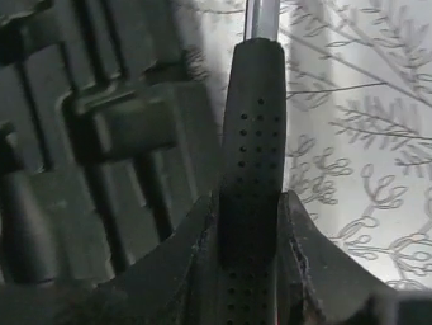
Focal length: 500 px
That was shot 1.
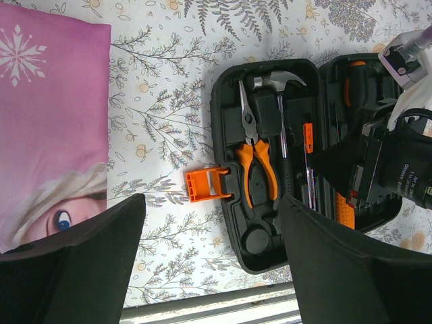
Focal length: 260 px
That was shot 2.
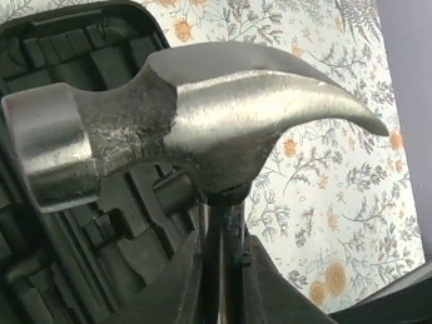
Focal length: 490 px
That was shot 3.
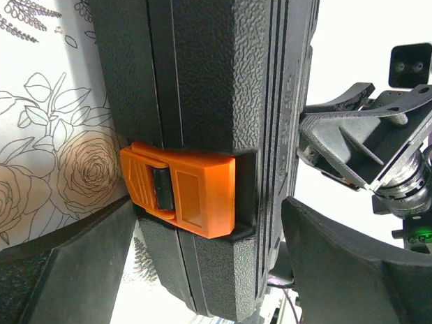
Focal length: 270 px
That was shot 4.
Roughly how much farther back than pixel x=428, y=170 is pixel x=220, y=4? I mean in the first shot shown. 2.8 cm
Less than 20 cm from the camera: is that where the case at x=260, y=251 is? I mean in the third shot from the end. no
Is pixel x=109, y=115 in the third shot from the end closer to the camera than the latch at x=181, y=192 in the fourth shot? no
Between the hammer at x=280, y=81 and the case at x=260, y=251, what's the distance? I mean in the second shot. 21.3 cm
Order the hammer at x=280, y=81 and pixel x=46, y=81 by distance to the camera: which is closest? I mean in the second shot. pixel x=46, y=81
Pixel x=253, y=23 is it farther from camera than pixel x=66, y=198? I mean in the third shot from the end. yes
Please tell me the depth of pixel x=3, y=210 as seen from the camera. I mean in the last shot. 9.1 cm
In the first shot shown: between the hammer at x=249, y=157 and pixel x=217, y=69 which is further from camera pixel x=217, y=69
